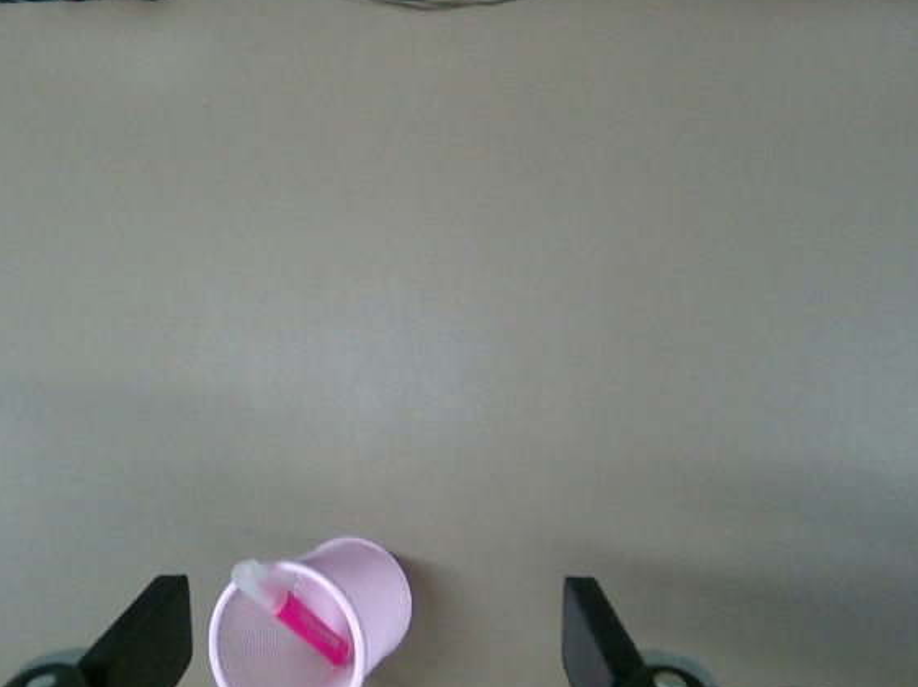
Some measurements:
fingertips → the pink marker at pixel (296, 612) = 22.1 centimeters
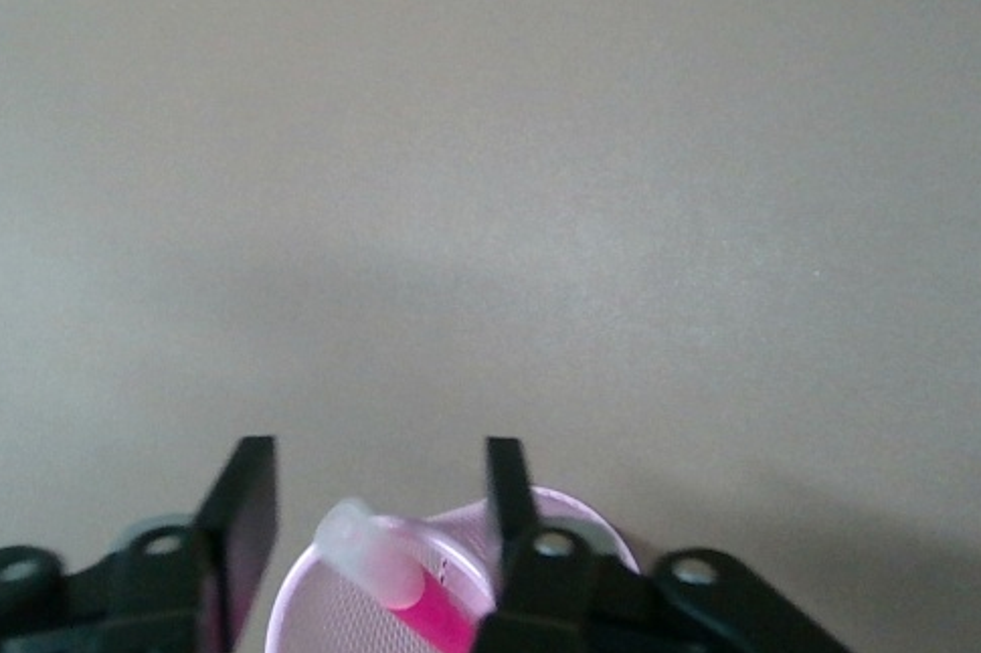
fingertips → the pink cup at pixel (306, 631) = 11.0 centimeters
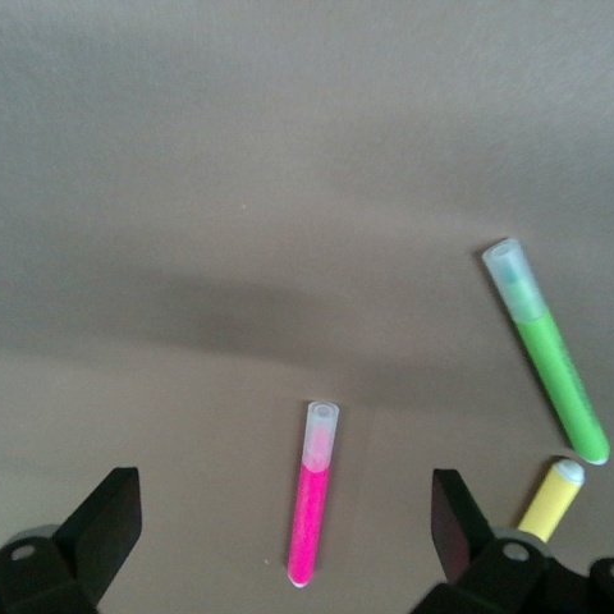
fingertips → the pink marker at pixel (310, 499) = 11.7 centimeters
